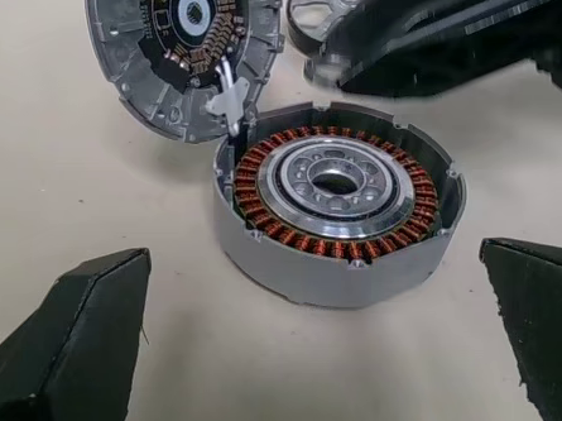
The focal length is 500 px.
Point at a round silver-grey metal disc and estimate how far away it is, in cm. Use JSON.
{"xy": [337, 187], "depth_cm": 18.0}
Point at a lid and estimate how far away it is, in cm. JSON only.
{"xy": [186, 0], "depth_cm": 16.1}
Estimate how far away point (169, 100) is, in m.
0.159
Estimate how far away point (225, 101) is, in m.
0.177
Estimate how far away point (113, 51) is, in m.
0.140
